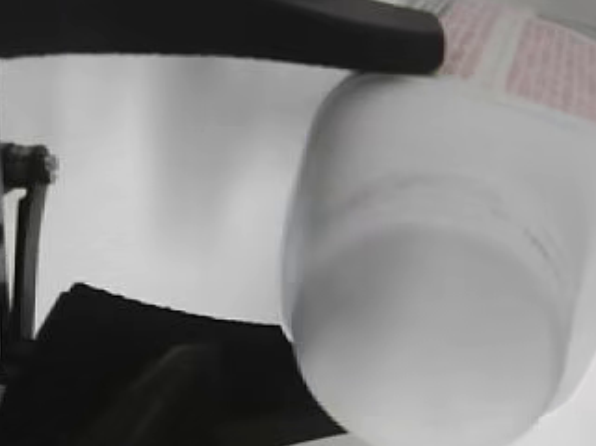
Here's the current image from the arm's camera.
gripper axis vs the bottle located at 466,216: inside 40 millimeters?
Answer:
yes
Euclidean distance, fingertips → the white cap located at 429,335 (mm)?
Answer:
The white cap located at 429,335 is 10 millimeters away.
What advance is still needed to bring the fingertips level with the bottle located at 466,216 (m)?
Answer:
0.012 meters forward.
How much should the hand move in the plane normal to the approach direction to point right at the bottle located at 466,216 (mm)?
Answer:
Shift 7 millimeters right and 23 millimeters up.
